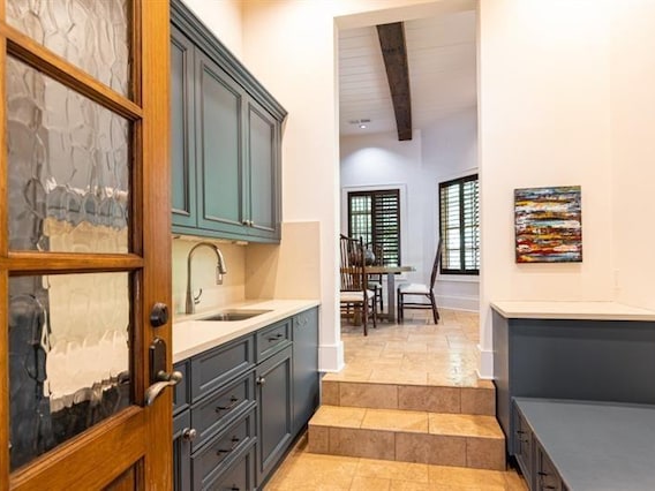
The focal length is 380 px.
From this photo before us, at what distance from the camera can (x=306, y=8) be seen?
308 cm

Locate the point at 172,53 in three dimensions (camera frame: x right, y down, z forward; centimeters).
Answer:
(-72, -89, 179)

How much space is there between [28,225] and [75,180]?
0.16m

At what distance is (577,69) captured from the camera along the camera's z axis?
2638mm

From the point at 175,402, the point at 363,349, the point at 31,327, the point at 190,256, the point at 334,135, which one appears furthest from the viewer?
the point at 363,349

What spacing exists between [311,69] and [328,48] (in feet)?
0.66

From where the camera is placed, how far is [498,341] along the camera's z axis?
2530mm

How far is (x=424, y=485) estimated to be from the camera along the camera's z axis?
6.98ft

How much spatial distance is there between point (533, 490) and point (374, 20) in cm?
324

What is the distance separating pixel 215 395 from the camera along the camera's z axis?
1.59 metres

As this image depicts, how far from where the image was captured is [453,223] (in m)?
6.30

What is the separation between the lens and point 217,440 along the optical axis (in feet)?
5.23

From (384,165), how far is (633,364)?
17.2ft

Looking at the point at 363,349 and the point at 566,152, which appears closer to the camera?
the point at 566,152

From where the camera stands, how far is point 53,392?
77 cm

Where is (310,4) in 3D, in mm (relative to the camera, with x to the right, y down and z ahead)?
(-132, -1927, 3070)

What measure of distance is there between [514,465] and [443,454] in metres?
0.42

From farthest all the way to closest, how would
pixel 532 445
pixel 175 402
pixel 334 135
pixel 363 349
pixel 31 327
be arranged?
pixel 363 349, pixel 334 135, pixel 532 445, pixel 175 402, pixel 31 327

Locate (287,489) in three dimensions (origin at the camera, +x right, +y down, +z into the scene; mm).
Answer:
(-216, 1332, 2105)

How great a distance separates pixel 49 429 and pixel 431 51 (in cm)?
450

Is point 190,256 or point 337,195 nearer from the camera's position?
point 190,256

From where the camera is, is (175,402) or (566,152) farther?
(566,152)

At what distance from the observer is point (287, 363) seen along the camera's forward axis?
2.39 m
